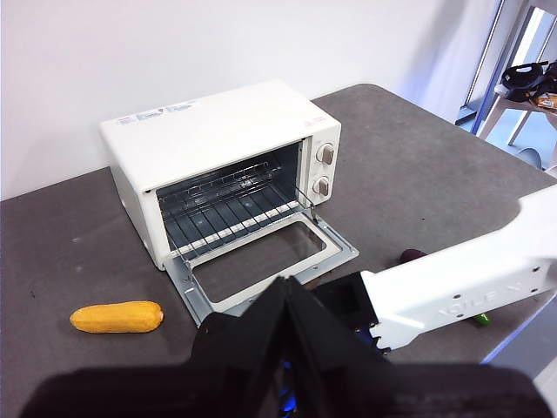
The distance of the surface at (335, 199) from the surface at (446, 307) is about 48 cm.
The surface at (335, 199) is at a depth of 83 cm.
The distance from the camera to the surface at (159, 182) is 54 cm.
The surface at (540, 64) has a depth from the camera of 183 cm.
